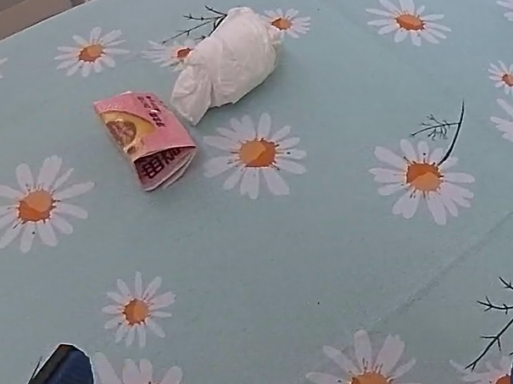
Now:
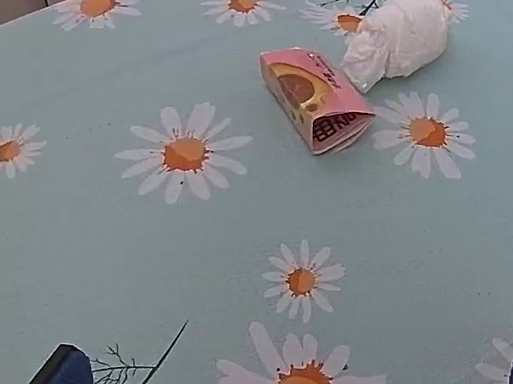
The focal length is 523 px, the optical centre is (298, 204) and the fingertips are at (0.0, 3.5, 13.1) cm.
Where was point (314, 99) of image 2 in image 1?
[135, 141]
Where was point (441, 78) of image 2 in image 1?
[275, 97]
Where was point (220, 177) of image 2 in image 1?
[65, 224]
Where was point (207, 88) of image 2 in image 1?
[56, 141]
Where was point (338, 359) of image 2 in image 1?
[172, 380]
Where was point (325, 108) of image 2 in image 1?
[143, 149]
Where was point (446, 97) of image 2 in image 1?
[279, 115]
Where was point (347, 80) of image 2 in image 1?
[174, 116]
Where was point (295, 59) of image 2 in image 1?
[123, 104]
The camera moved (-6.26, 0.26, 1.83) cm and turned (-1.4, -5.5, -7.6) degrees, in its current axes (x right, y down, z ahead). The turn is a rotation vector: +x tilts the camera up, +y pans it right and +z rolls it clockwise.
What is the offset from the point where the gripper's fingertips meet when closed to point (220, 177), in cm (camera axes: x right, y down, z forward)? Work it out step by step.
Same point in image 1: (65, 224)
Lens distortion: too large to triangulate
Depth ≈ 26.0 cm
Right of the camera = (x - centre x) · depth / focal length = (220 - 298) · 26.0 / 523 = -3.9 cm
Down from the camera = (y - centre y) · depth / focal length = (177 - 204) · 26.0 / 523 = -1.3 cm
From the fingertips = (right, down, depth) - fingertips = (-3.9, -1.3, 26.0) - (0.0, 3.5, 13.1) = (-3.9, -4.8, 12.9) cm
Would the fingertips close on that exact spot? no
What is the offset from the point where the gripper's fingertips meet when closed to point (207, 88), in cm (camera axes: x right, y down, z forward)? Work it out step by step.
Same point in image 1: (56, 141)
Lens distortion: too large to triangulate
Depth ≈ 29.2 cm
Right of the camera ≈ -5.2 cm
Down from the camera ≈ -6.6 cm
From the fingertips = (right, down, depth) - fingertips = (-5.2, -6.6, 29.2) - (0.0, 3.5, 13.1) = (-5.2, -10.1, 16.1) cm
Would the fingertips close on that exact spot? no
